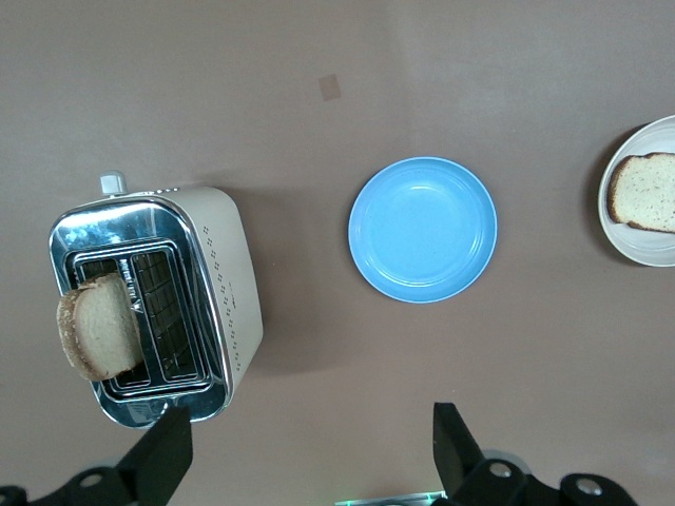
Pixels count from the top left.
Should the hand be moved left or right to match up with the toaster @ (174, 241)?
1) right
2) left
2) left
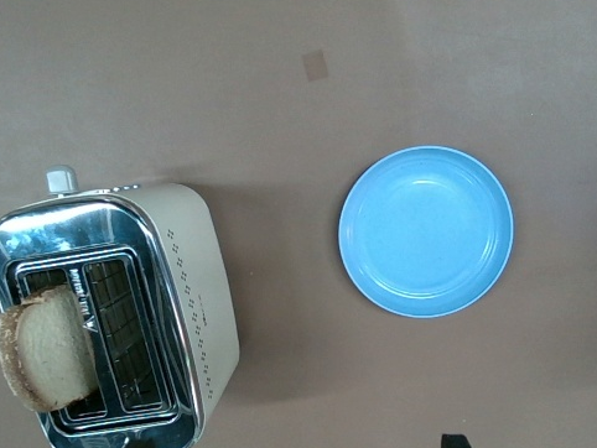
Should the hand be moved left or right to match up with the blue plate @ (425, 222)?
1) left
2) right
2) right
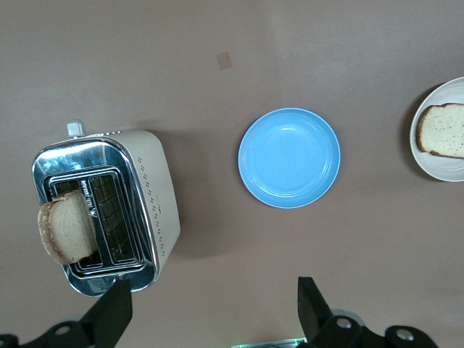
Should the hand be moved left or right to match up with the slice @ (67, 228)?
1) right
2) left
2) left
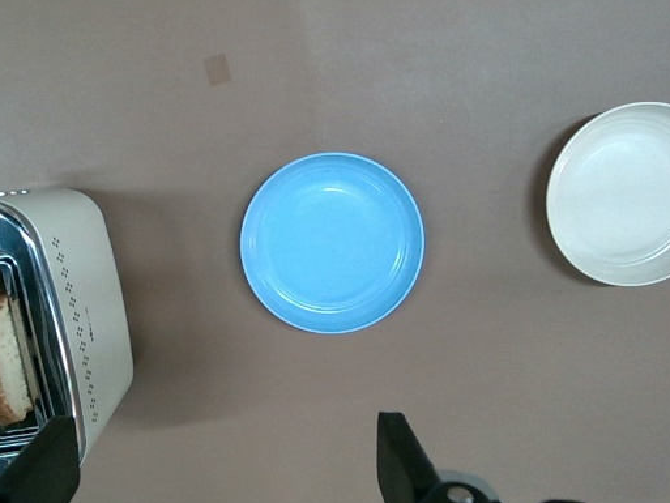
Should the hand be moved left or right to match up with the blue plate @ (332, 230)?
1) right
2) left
1) right
